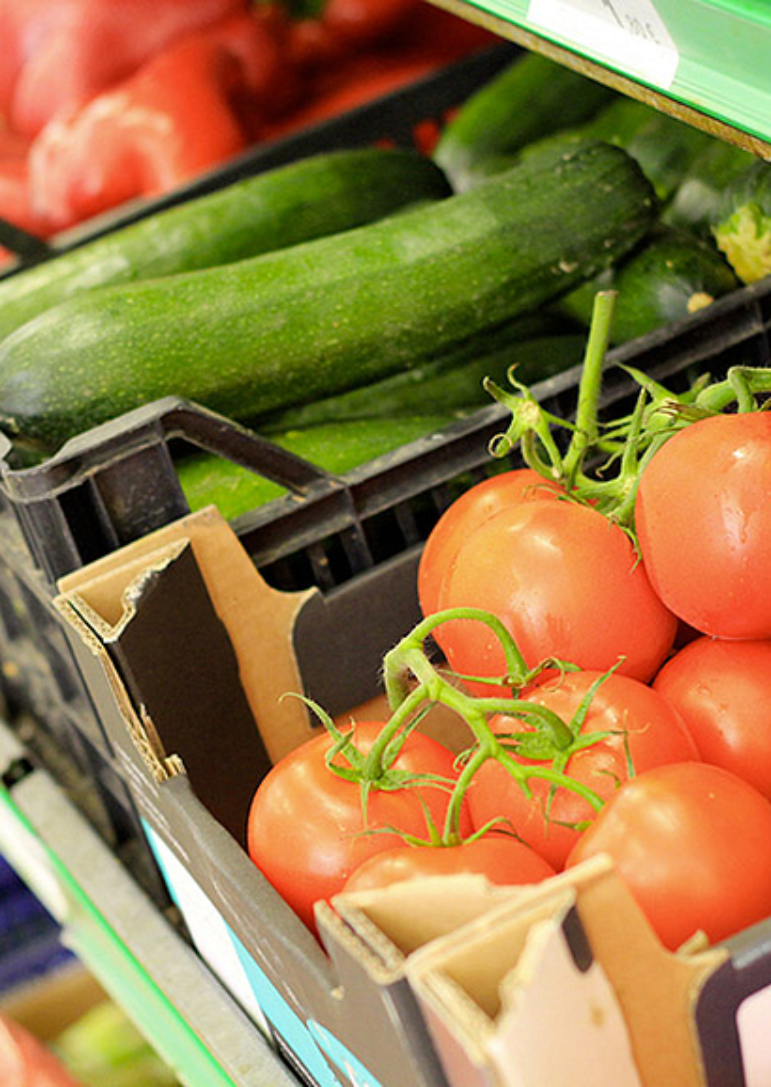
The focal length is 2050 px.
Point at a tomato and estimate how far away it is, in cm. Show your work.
Pixel: (555, 593)
Opposite edges: (448, 572), (674, 617)
Apparent span = √((674 − 448)² + (617 − 572)²) = 230 px
Physical span ≈ 6.6 cm
Depth = focal length × physical span ÷ apparent span = 2050 × 6.6 ÷ 230 = 58.8 cm
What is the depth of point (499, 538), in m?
0.595
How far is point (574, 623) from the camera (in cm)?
58.2
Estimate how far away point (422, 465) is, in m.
0.720
